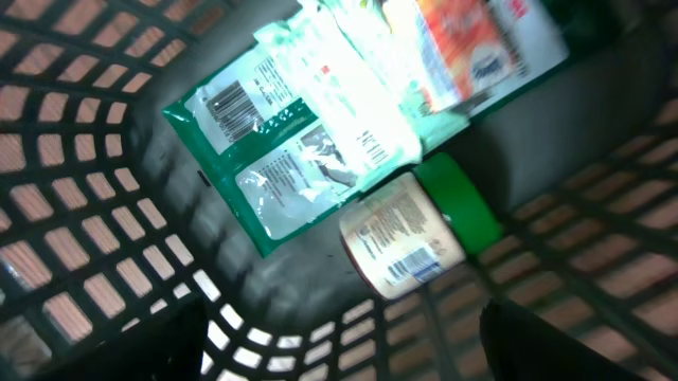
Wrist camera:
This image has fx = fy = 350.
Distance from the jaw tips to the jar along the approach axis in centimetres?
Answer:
10.2 cm
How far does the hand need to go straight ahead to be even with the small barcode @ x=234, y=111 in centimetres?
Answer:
19.1 cm
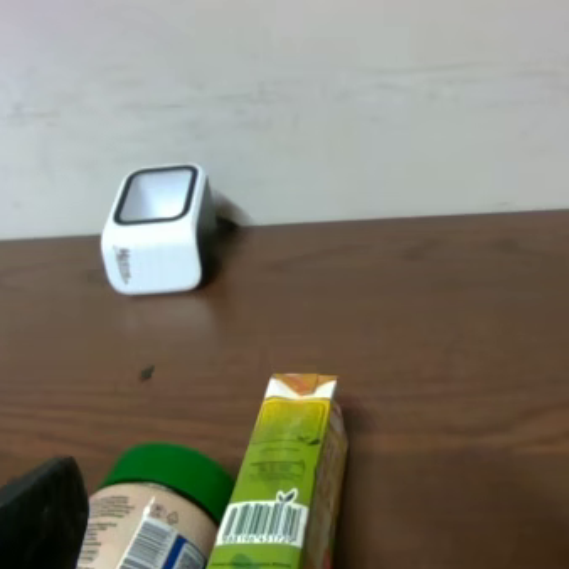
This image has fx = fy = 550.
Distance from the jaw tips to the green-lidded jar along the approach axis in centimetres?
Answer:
9.8 cm
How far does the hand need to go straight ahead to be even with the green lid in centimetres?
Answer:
11.5 cm
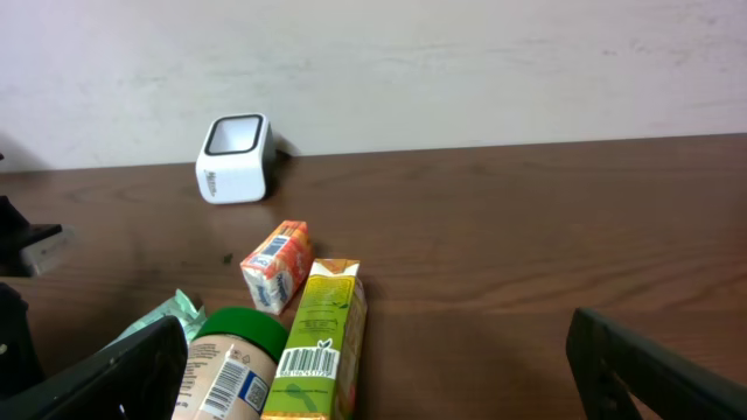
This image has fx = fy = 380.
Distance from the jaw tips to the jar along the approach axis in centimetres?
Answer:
9.8 cm
